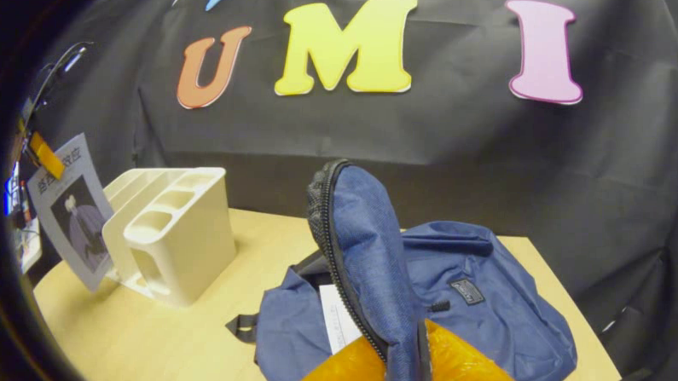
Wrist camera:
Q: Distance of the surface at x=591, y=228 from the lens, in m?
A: 0.435
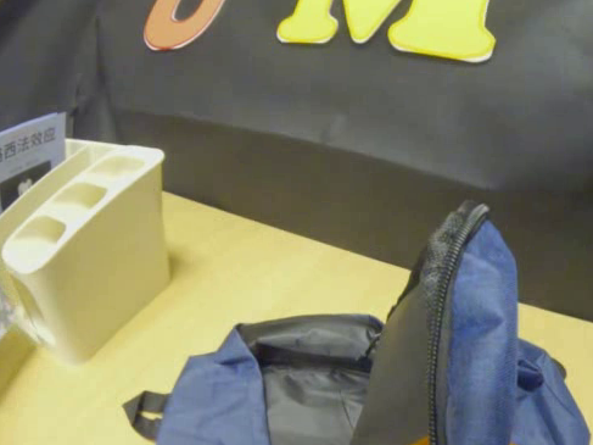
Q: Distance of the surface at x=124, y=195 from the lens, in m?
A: 0.415
